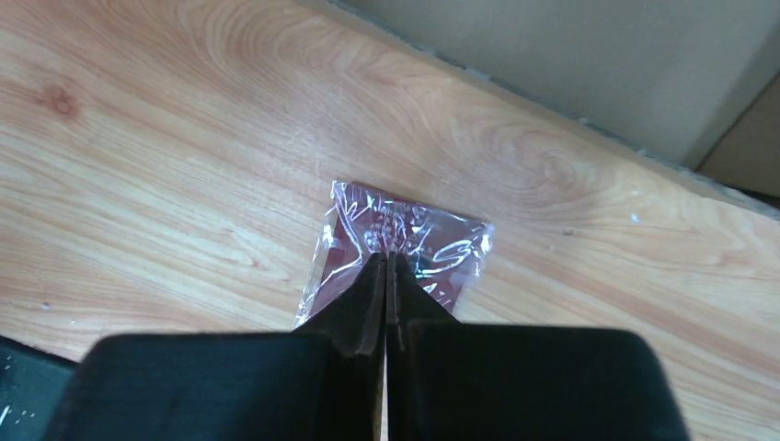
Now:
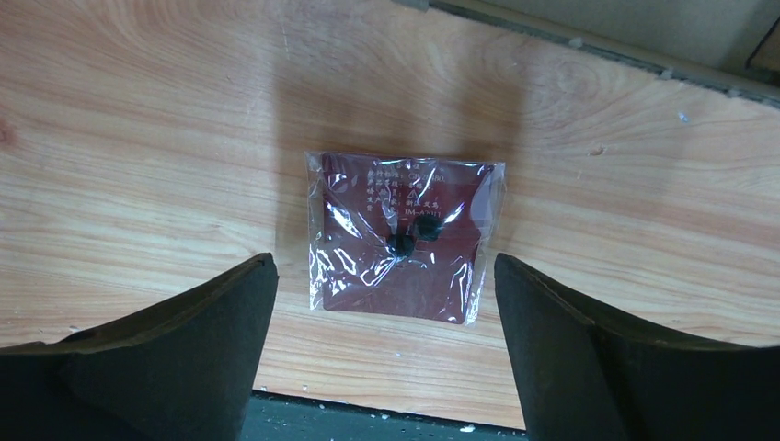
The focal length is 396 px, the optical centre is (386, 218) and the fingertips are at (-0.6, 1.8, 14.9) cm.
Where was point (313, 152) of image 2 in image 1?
[337, 182]
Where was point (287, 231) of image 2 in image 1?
[293, 248]
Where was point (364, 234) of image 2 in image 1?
[364, 262]
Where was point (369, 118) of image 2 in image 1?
[391, 165]
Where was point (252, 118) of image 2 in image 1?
[294, 143]
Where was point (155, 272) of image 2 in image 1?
[156, 263]
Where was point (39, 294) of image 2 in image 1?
[26, 262]
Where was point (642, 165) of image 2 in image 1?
[602, 251]
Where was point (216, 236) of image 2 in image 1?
[226, 240]
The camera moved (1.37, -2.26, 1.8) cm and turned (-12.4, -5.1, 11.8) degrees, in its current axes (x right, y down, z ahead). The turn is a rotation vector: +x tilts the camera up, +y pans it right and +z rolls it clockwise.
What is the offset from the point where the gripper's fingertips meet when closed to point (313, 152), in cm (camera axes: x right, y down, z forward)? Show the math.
Match in image 1: (337, 182)
Lens distortion: small
Corrected for the turn = (337, 182) rotated by (12.4, 5.1, -11.8) degrees = (356, 101)
Shift in y = 101 - 152 = -51 px
Pixels from centre = 101 - 218 = -117 px
Depth = (focal length * move down - pixels from centre * move ahead) / shift = (396 * (-2.26) - (-117) * 1.8) / (-51) = (-894.96 - (-210.6)) / (-51) = -684.36 / (-51) = 13.4 cm
Right of the camera = (x - centre x) * depth / focal length = (313 - 386) * 13.4 / 396 = -2.5 cm
Down from the camera = (y - centre y) * depth / focal length = (152 - 218) * 13.4 / 396 = -2.2 cm
From the fingertips = (right, down, depth) - fingertips = (-2.5, -2.2, 13.4) - (-0.6, 1.8, 14.9) = (-1.9, -4.0, -1.5) cm
Between the fingers? no
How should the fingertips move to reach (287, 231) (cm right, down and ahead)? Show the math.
Match in image 1: (293, 248)
Lens distortion: small
Corrected for the turn = (293, 248) rotated by (12.4, 5.1, -11.8) degrees = (328, 177)
Shift in y = 177 - 231 = -54 px
Pixels from centre = 177 - 218 = -41 px
Depth = (focal length * move down - pixels from centre * move ahead) / shift = (396 * (-2.26) - (-41) * 1.8) / (-54) = (-894.96 - (-73.8)) / (-54) = -821.16 / (-54) = 15.2 cm
Right of the camera = (x - centre x) * depth / focal length = (287 - 386) * 15.2 / 396 = -3.8 cm
Down from the camera = (y - centre y) * depth / focal length = (231 - 218) * 15.2 / 396 = 0.5 cm
From the fingertips = (right, down, depth) - fingertips = (-3.8, 0.5, 15.2) - (-0.6, 1.8, 14.9) = (-3.2, -1.3, 0.3) cm
Between the fingers? maybe
